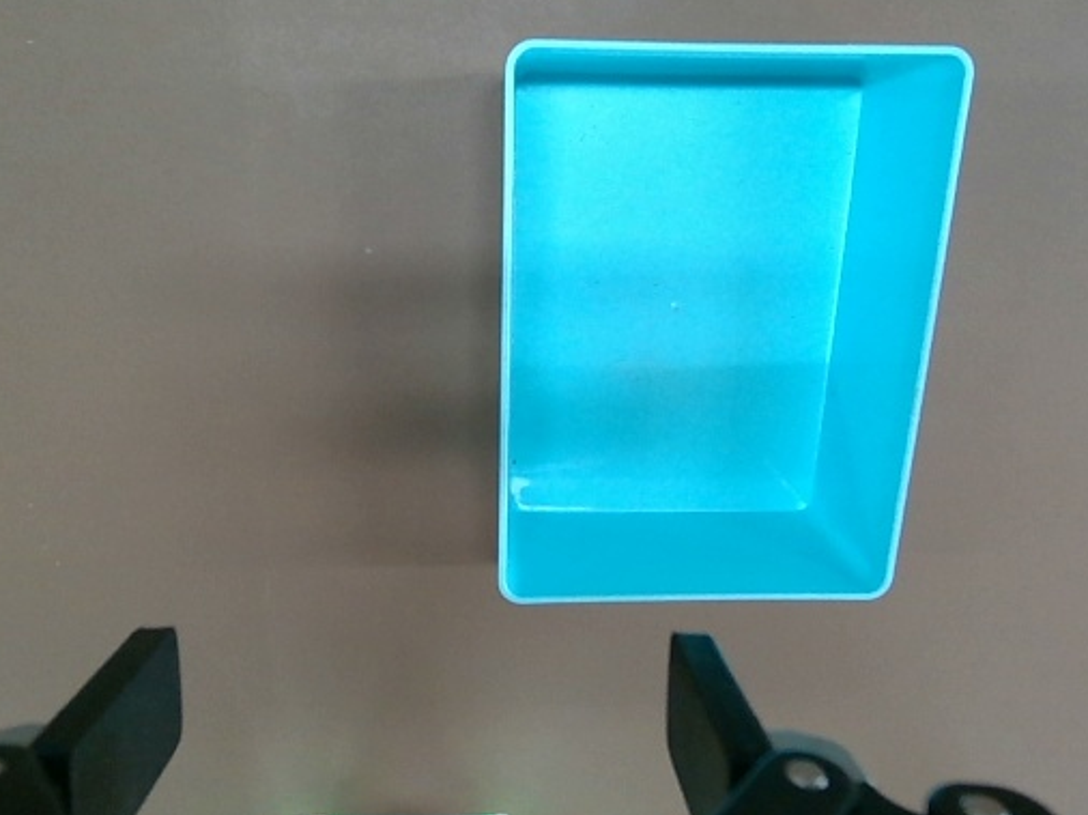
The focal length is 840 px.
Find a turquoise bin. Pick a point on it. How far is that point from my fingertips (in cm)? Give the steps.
Where the fingertips would meet: pixel (431, 654), depth ≈ 16.4 cm
Turquoise bin: pixel (727, 209), depth ≈ 54.0 cm
Forward = object depth - fingertip depth = 54.0 - 16.4 = 37.6 cm
Right of the fingertips ≈ 16.7 cm
Down from the fingertips ≈ -15.2 cm
Distance = √(forward² + right² + down²) = √(37.6² + 16.7² + (-15.2)²) = 43.9 cm
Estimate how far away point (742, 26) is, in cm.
51.0
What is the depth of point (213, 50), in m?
0.506
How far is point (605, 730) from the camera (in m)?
0.646
